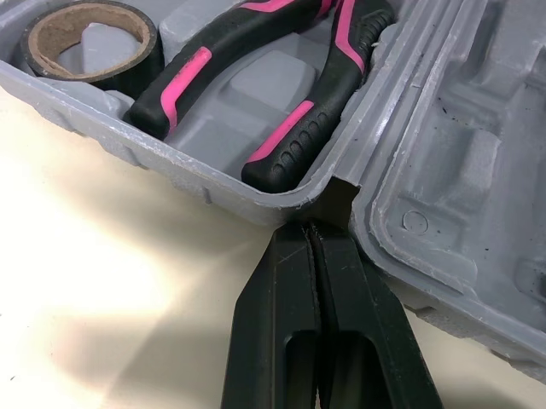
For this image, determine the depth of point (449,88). approximately 5.0 inches
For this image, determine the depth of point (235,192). approximately 3.1 inches
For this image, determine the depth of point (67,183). approximately 4.3 inches
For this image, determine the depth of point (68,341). approximately 3.6 inches
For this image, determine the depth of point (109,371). approximately 3.5 inches
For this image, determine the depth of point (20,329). approximately 3.6 inches
